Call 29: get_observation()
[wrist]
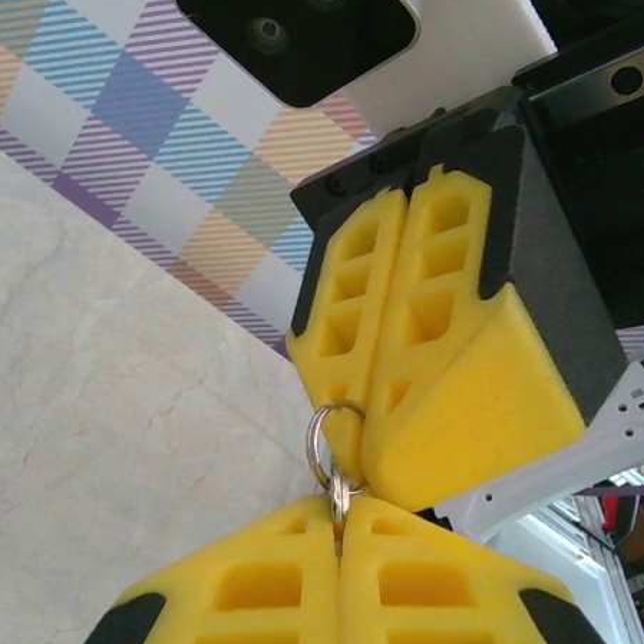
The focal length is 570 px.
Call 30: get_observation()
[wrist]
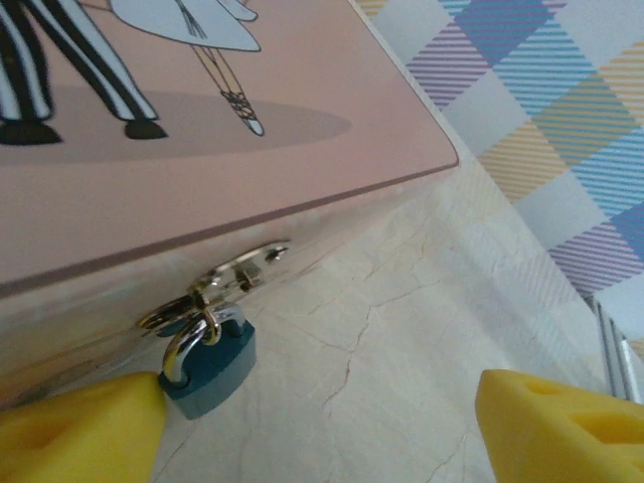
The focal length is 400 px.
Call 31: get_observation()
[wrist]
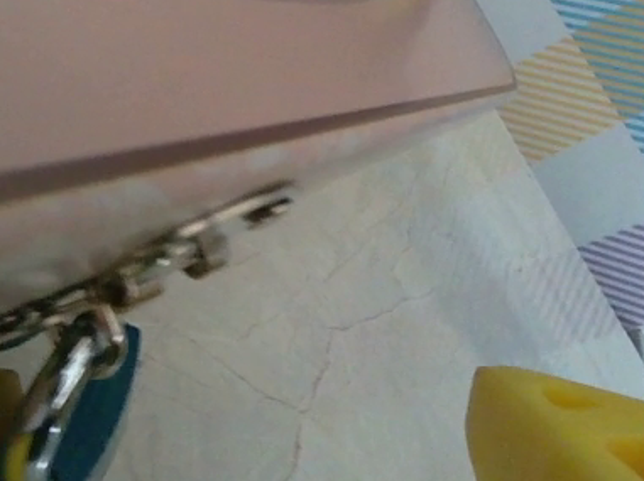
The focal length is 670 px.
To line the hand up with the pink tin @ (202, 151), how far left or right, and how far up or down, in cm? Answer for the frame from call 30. 2.0 left / 5.7 up
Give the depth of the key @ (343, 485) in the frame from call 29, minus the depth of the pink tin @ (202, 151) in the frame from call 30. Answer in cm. 2.2
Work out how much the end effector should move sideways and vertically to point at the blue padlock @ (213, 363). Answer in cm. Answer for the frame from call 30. 2.4 left / 0.8 up
